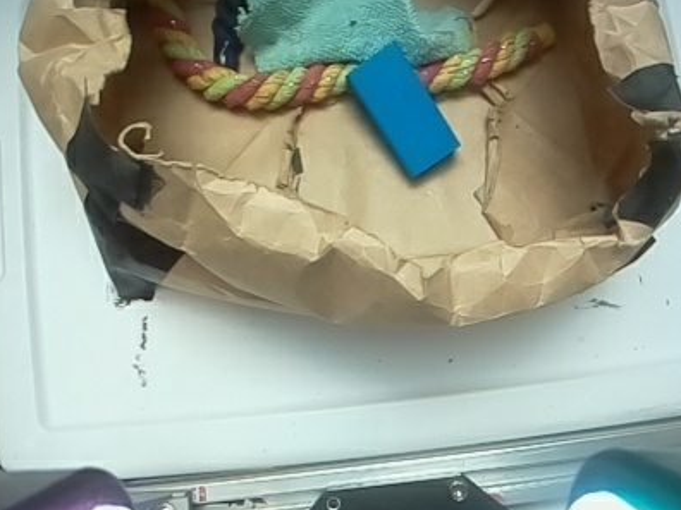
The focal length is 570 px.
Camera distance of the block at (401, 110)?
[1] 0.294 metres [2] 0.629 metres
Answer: 1
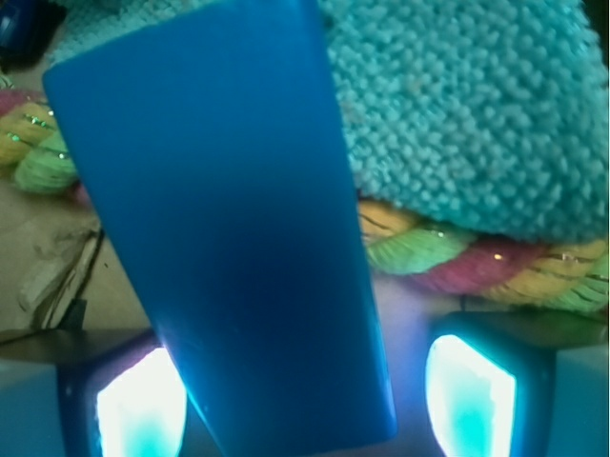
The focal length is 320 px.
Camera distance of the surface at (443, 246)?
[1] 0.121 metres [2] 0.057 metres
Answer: 2
